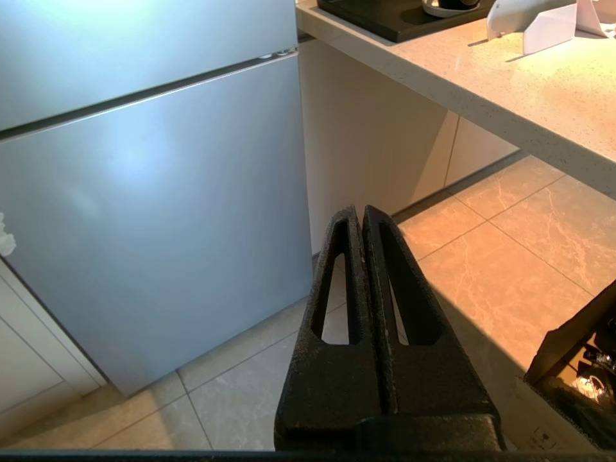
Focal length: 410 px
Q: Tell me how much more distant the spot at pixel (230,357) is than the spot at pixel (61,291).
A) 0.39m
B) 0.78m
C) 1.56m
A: A
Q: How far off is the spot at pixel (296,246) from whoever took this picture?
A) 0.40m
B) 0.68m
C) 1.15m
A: C
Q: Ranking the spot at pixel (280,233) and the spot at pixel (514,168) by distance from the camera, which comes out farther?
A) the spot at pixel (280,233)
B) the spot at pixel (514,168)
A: B
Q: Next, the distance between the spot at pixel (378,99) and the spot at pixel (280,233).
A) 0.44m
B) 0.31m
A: A
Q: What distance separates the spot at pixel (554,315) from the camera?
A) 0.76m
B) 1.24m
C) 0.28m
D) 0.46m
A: B
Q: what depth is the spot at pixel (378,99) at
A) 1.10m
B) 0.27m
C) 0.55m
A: A
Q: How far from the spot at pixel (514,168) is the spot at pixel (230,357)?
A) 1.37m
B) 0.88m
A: A
